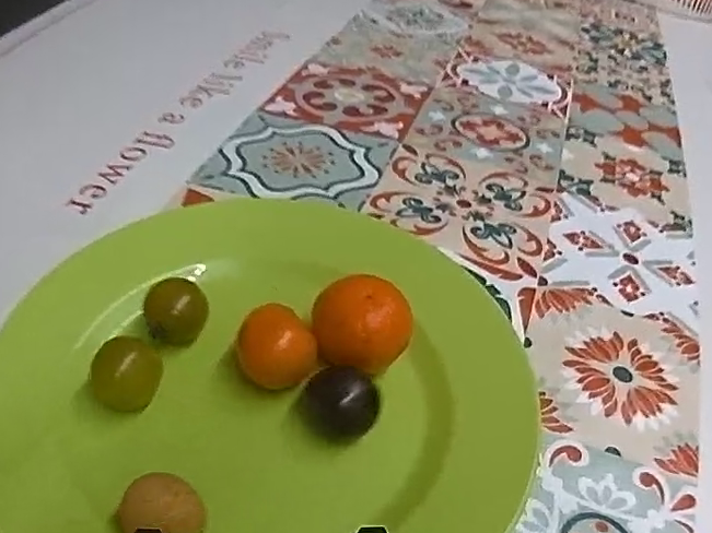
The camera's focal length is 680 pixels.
**Question:** Does nudging the dark plum toward the left edge of the picture mean closing in on the tan fruit at (159,509) sideways?
(A) yes (B) no
**Answer:** (A)

**Question:** For the dark plum to have a larger x coordinate than the tan fruit at (159,509), which way must the x-axis increase across the image: right or left?
(A) left (B) right
**Answer:** (B)

**Question:** When handing tools across in bottom-to-top image order, which of the tan fruit at (159,509) or the dark plum passes over last?
(A) the tan fruit (B) the dark plum
**Answer:** (B)

**Question:** Rotating the picture 90 degrees counterclockwise, which would sit farther left, the tan fruit at (159,509) or the dark plum?
(A) the tan fruit (B) the dark plum
**Answer:** (B)

